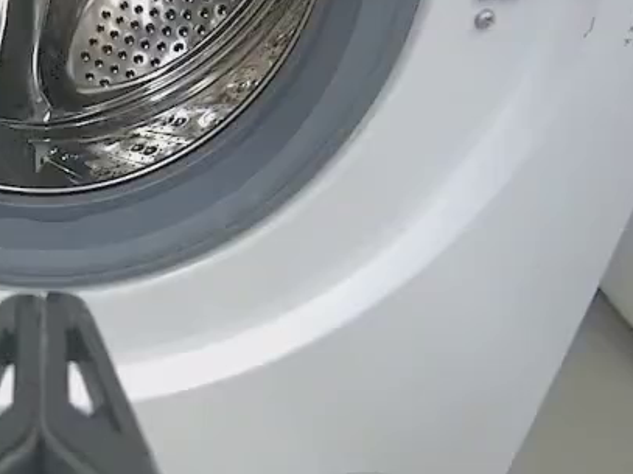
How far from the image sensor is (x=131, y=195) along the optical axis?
0.464m

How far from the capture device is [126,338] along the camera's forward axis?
18.08 inches

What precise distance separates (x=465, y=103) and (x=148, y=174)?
18.0 centimetres

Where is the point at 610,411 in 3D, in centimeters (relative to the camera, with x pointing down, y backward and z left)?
(17.7, -88.0, -28.2)

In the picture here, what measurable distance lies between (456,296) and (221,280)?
0.133 meters

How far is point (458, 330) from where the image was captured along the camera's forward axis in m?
0.500

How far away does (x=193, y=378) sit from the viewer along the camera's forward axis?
473 millimetres

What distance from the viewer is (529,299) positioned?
0.499 meters

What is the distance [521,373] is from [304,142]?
0.744 feet

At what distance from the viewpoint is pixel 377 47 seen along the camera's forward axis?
39.6 cm

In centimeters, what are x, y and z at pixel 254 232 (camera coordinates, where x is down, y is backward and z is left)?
(-0.2, -44.5, 3.5)

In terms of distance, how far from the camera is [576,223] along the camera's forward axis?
18.57 inches

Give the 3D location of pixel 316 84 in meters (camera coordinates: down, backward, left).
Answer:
(-0.077, -0.411, 0.002)

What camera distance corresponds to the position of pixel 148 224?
43.1cm

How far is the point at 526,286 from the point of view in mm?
491

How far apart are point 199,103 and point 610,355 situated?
63.9cm
